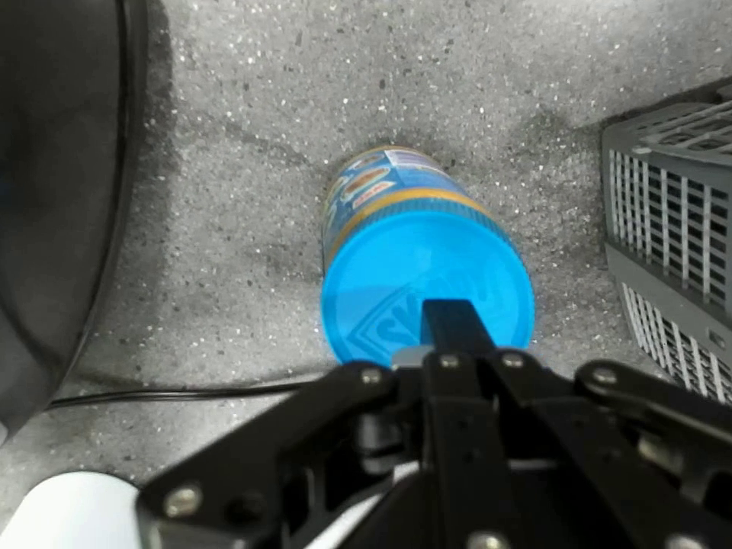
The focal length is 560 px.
| lens-to-round bright-blue plastic lid at (420, 275) distance | 0.186 metres |
| camera-to-point (54, 422) distance | 0.342 metres |
| how much farther point (10, 515) is than point (287, 402) | 0.255 metres |
| depth excess of point (546, 311) over point (624, 389) | 0.229 metres |
| point (483, 510) depth estimate | 0.075 metres |
